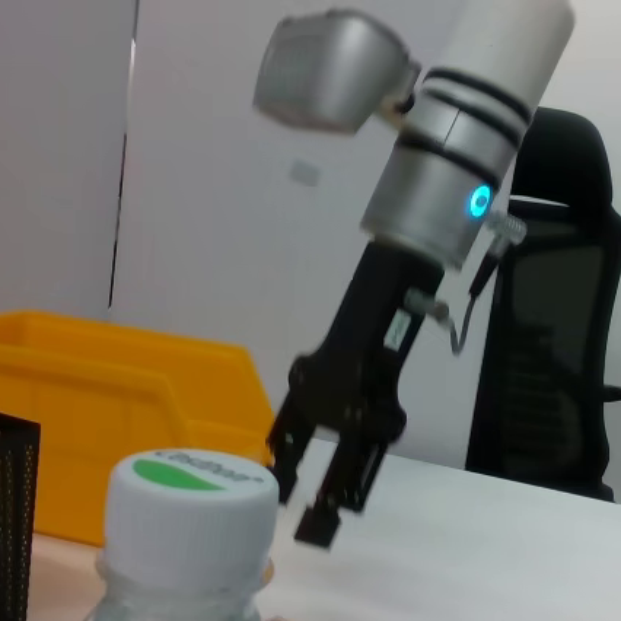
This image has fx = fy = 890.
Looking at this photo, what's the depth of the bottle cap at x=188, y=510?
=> Around 15.7 centimeters.
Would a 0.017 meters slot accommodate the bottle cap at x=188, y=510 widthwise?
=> Nope.
